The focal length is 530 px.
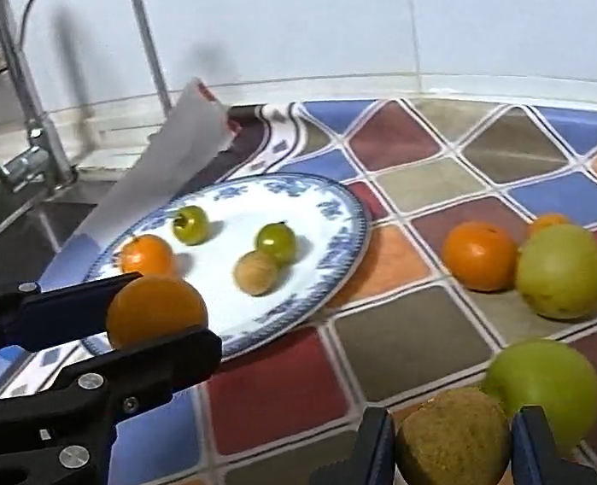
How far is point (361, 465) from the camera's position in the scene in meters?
0.090

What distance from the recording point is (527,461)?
84 millimetres

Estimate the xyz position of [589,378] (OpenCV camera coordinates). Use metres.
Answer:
(0.108, 0.052, 0.172)

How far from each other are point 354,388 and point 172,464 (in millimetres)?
100

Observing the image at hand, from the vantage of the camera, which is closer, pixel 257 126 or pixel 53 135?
pixel 257 126

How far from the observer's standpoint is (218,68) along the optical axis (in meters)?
0.558

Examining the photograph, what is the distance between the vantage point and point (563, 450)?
170mm

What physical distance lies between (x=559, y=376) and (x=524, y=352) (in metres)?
0.017

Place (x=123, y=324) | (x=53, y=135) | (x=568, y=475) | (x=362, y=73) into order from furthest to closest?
1. (x=53, y=135)
2. (x=362, y=73)
3. (x=123, y=324)
4. (x=568, y=475)

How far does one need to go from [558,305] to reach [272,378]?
15.1cm

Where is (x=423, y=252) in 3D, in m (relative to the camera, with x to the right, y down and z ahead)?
(0.079, 0.006, 0.327)

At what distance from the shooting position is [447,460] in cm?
9.8

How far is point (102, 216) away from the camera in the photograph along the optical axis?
458mm

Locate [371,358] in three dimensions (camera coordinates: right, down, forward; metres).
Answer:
(0.036, 0.059, 0.264)

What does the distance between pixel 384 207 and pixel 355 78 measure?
0.163 metres

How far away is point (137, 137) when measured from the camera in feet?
2.175

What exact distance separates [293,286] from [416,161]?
0.579ft

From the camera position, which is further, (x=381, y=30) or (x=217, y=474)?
(x=381, y=30)

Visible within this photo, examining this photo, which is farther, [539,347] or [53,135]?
[53,135]

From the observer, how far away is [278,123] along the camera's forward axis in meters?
0.518

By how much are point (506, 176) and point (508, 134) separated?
0.039 m

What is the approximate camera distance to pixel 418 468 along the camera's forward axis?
0.333ft

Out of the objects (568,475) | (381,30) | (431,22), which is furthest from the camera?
(381,30)
